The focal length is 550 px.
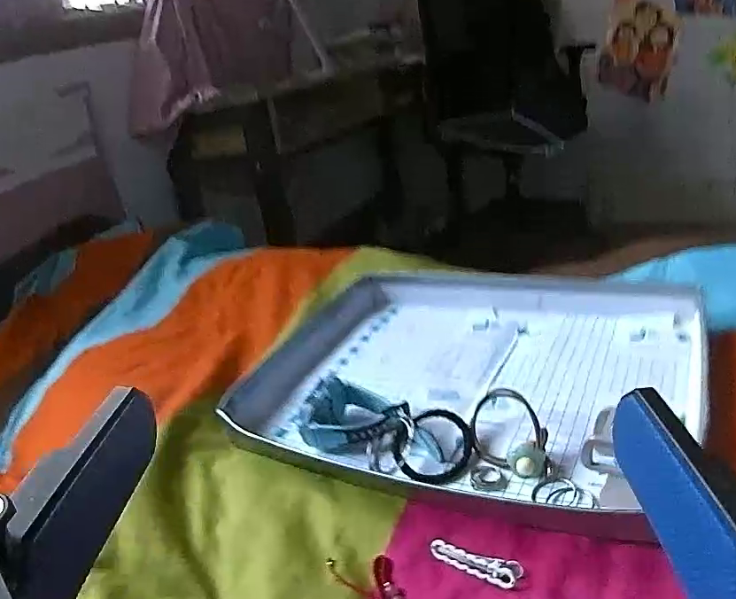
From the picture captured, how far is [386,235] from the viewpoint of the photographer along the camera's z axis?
87.06 inches

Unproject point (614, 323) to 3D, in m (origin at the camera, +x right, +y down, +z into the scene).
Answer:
(0.218, 0.026, 0.450)

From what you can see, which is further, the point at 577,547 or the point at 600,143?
the point at 600,143

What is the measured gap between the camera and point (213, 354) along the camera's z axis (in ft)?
1.854

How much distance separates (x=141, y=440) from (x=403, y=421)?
29.1cm

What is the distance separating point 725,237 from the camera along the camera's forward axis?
5.575 ft

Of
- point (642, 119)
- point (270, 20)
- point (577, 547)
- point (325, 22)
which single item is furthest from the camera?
point (325, 22)

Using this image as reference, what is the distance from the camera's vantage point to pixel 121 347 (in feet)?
1.872

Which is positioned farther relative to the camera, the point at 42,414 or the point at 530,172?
the point at 530,172

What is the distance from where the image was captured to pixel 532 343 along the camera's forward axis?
0.461m

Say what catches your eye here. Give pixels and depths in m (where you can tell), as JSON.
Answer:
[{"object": "bedspread", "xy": [217, 568], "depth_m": 0.318}, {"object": "grey tray", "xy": [279, 392], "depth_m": 0.483}, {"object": "teal band", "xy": [344, 415]}, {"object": "black ring", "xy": [432, 446]}, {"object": "silver bracelet", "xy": [478, 563]}]

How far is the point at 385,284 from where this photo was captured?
592mm

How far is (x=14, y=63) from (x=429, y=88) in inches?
51.88

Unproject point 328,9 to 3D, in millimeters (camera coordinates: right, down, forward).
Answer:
(-169, -1174, 1991)

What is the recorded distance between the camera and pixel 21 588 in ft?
0.197

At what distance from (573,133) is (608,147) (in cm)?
53.9

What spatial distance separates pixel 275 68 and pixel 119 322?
1.237 meters

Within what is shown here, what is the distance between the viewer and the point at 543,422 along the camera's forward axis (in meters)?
0.374
